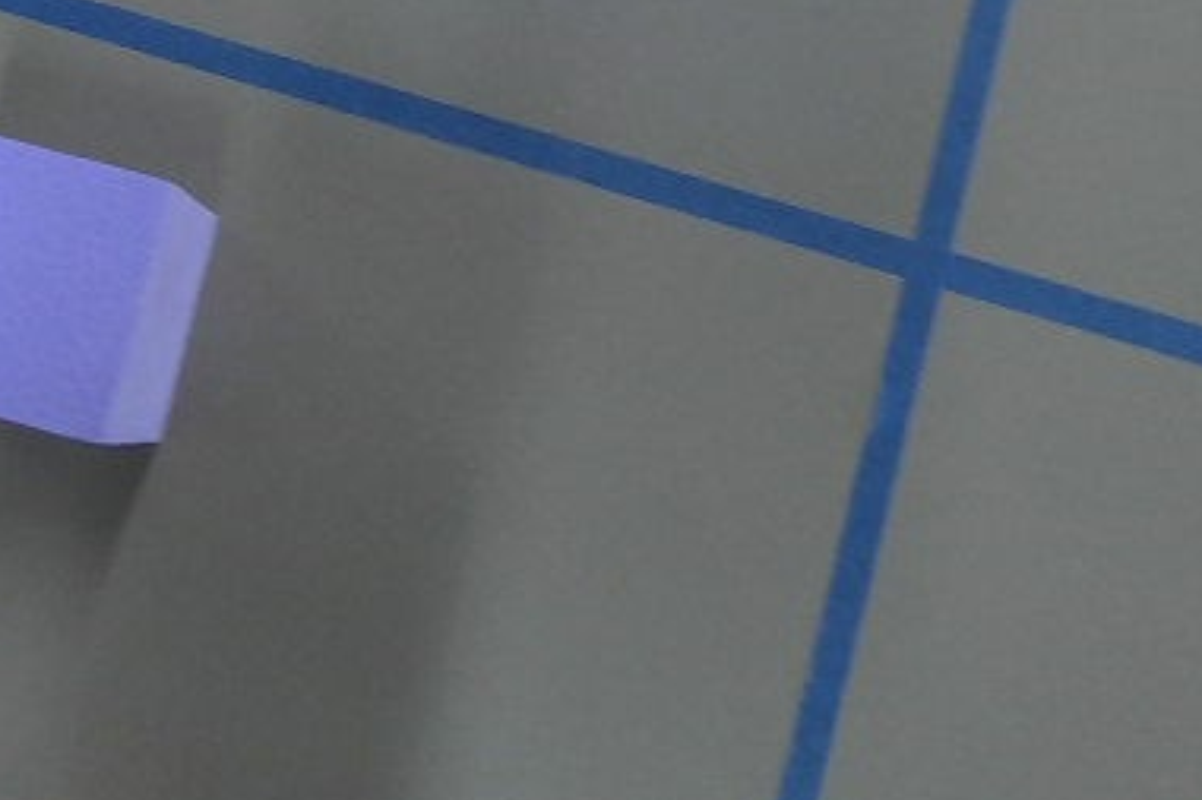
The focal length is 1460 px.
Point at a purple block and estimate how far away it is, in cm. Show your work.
Position in the image: (33, 286)
Edge pixels: (0, 415), (69, 155)
Apparent span = √((69 − 0)² + (415 − 155)²) = 269 px
Physical span ≈ 6.0 cm
Distance = focal length × physical span ÷ apparent span = 1460 × 6.0 ÷ 269 = 32.6 cm
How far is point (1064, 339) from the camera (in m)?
0.38
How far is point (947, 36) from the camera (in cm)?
39.3
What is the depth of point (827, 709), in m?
0.37
